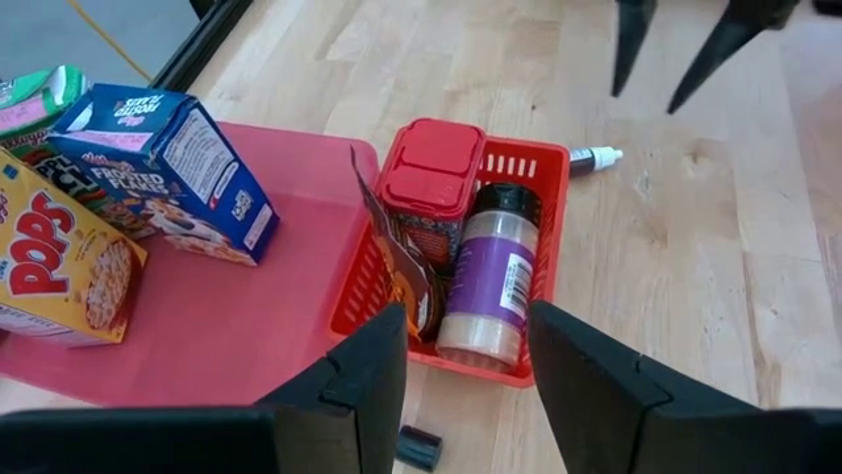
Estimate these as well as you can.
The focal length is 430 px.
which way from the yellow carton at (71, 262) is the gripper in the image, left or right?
right

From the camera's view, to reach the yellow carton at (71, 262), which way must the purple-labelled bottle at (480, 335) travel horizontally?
left

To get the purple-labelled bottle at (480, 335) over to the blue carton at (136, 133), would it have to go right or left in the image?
left

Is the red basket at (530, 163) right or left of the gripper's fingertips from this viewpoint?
right

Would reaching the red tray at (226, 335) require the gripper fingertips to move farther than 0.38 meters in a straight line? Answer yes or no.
no

